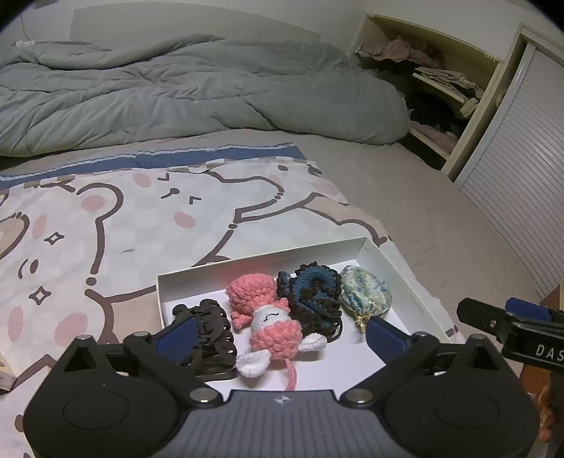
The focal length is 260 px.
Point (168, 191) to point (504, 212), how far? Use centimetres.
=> 113.5 centimeters
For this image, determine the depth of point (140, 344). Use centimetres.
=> 8.4 centimeters
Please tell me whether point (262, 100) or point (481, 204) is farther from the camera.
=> Point (481, 204)
